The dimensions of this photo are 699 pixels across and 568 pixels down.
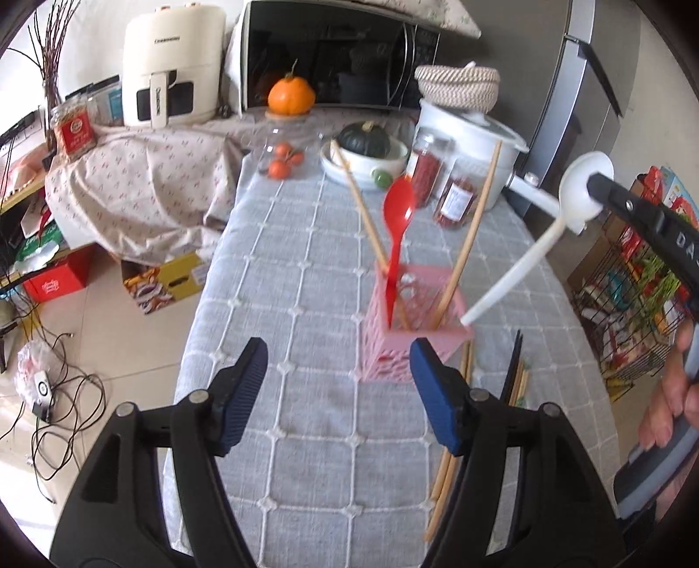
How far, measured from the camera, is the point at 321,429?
21.4cm

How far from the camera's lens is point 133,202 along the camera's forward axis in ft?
1.415

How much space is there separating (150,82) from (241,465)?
1.903ft

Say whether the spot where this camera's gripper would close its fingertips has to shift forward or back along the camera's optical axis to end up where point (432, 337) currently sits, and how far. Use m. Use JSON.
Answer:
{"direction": "forward", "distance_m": 0.054}

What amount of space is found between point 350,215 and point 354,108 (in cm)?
32.6

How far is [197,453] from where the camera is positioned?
0.050 m

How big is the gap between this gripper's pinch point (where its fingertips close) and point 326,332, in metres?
0.156

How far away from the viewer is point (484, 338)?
0.299 m

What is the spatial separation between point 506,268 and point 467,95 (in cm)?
31.4

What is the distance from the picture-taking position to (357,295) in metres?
0.323

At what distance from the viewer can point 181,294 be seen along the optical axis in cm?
61.5

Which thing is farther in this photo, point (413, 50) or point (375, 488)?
point (413, 50)

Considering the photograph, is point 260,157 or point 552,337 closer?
point 552,337

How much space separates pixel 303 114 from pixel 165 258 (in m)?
0.450

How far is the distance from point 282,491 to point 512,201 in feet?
2.549

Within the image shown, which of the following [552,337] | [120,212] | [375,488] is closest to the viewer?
[375,488]

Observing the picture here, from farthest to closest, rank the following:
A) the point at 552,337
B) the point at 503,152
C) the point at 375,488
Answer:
the point at 503,152, the point at 552,337, the point at 375,488

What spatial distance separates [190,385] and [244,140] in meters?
0.475

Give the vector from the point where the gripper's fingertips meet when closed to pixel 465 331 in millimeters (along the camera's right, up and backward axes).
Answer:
(100, -9, -58)

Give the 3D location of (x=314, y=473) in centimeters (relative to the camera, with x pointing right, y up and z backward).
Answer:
(-2.0, -17.0, -18.4)

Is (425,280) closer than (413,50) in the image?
Yes

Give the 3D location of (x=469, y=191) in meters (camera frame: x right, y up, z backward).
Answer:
(0.212, 0.135, -0.381)

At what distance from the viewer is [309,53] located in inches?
15.37

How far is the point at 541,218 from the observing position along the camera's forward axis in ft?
2.177

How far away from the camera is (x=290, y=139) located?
1.715 ft

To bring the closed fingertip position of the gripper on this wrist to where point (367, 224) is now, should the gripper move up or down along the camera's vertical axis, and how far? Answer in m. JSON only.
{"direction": "up", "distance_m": 0.075}

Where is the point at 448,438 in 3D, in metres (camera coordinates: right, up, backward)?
(0.034, -0.050, -0.066)
